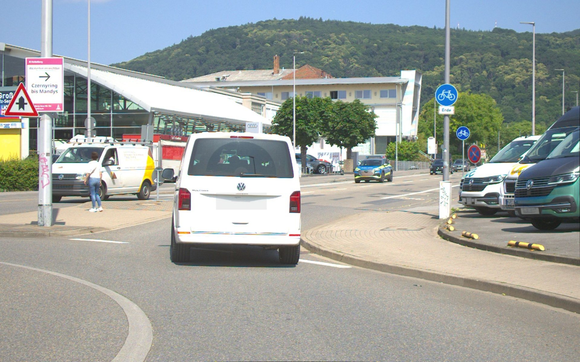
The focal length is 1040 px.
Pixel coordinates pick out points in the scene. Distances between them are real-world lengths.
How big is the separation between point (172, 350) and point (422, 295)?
4.86 metres

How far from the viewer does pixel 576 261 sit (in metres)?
14.3

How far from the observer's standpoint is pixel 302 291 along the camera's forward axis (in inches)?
479

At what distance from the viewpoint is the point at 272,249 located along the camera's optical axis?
50.7 ft

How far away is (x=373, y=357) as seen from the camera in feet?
26.6

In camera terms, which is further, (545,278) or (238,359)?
(545,278)

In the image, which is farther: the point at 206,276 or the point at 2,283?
the point at 206,276

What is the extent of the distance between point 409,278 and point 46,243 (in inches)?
295

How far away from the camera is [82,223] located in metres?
24.6

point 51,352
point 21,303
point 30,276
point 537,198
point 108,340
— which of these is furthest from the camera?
point 537,198

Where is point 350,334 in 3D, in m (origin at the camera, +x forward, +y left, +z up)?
(9.16, -0.55, -1.38)

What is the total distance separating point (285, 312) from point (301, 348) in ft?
6.42

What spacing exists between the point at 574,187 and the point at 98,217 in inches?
526

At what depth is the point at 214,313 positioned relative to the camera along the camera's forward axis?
33.4 feet

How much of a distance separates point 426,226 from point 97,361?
56.8ft

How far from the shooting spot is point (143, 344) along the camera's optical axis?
26.3 ft

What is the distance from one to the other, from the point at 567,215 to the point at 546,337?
8940 millimetres

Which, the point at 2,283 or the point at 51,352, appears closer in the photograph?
the point at 51,352

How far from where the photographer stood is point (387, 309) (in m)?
10.9

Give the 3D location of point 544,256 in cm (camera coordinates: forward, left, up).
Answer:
(1500, -371, -114)

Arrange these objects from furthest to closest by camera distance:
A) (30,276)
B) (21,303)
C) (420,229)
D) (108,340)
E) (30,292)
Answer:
(420,229) → (30,276) → (30,292) → (21,303) → (108,340)

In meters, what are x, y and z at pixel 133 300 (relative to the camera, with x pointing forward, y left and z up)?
(10.61, 1.58, -1.25)

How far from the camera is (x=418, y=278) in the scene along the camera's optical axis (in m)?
14.2
